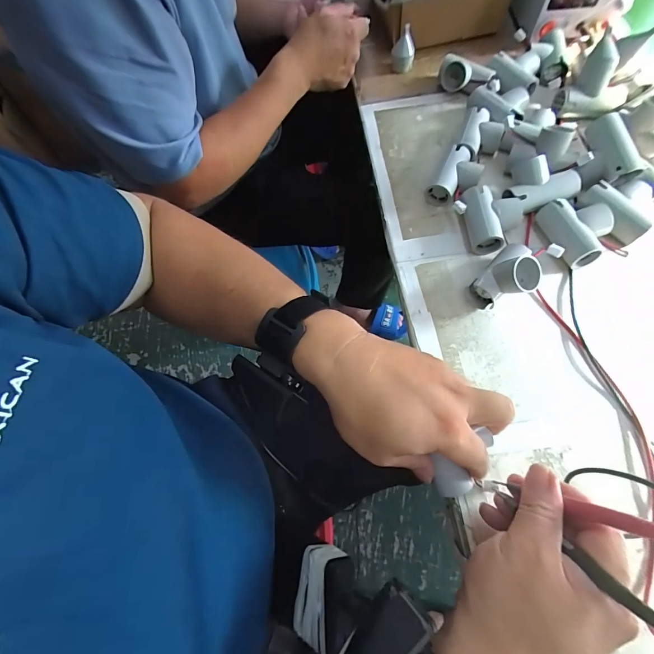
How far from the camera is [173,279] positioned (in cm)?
29.6

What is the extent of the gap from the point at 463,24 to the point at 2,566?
814 millimetres

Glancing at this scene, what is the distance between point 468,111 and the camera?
473mm

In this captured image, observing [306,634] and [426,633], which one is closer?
[426,633]

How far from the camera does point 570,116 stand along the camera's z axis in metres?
0.475

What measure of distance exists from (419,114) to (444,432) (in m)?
0.491

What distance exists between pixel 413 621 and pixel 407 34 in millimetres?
686

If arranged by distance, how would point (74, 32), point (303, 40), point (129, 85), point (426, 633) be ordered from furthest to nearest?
1. point (303, 40)
2. point (129, 85)
3. point (74, 32)
4. point (426, 633)

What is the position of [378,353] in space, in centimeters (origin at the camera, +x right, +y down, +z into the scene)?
(3.7, 1.9, 24.9)

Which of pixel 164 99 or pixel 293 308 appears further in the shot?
pixel 164 99

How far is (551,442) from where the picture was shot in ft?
1.024

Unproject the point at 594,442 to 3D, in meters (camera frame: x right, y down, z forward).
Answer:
(0.237, 0.102, 0.308)

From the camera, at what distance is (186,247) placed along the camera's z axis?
28.5cm

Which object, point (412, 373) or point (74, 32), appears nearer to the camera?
point (412, 373)

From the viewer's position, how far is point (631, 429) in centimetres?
31.2

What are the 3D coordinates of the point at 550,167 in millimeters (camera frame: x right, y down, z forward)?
(268, -192, 419)

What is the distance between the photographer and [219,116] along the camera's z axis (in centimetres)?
47.6

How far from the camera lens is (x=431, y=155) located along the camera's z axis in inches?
18.38

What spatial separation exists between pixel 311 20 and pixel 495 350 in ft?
1.728

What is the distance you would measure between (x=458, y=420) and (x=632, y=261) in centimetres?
32.8

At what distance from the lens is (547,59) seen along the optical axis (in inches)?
19.58

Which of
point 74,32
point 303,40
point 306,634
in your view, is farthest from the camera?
point 303,40

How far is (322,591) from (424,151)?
0.508 m
